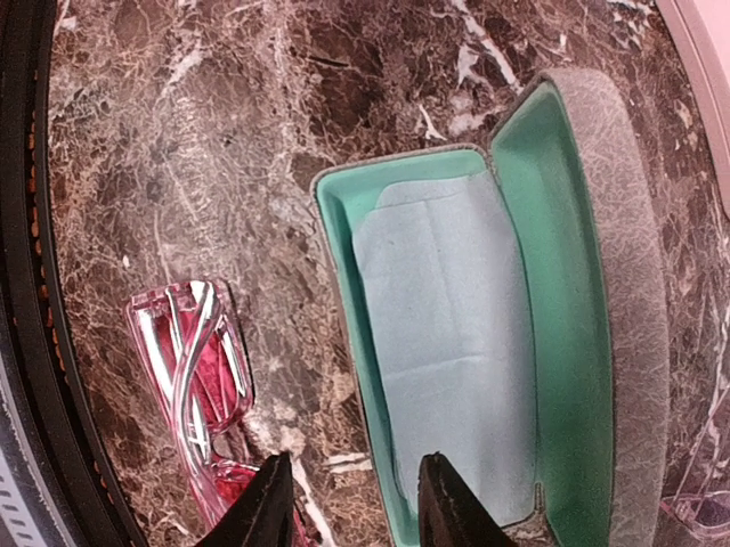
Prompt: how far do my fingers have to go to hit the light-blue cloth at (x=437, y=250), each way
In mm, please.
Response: right: 31 / up: 33 / forward: 73

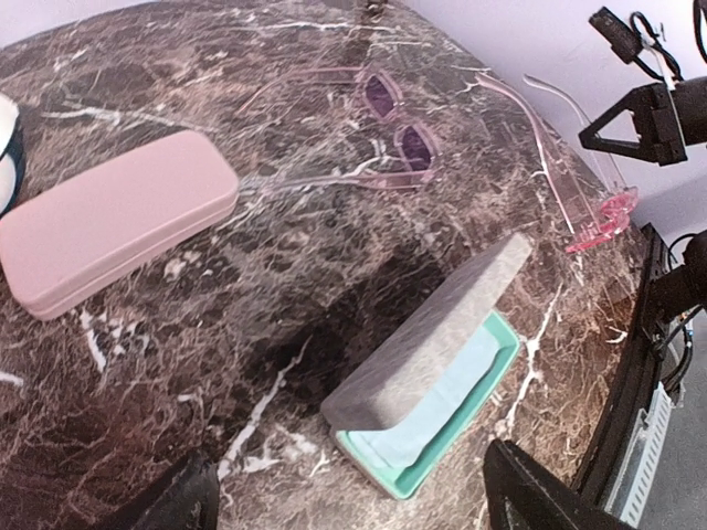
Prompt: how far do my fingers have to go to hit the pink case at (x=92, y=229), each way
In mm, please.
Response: left: 151 / up: 31 / forward: 117

